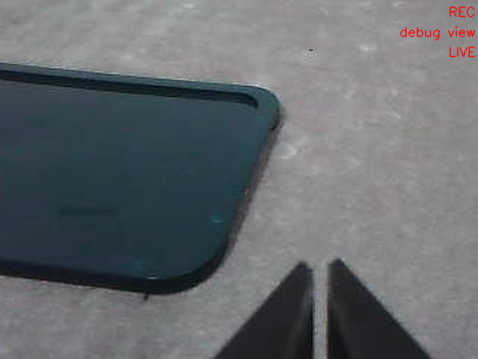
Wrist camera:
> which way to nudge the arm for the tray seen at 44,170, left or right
Should be left.
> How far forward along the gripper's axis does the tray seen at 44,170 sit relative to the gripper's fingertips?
About 19.9 centimetres.
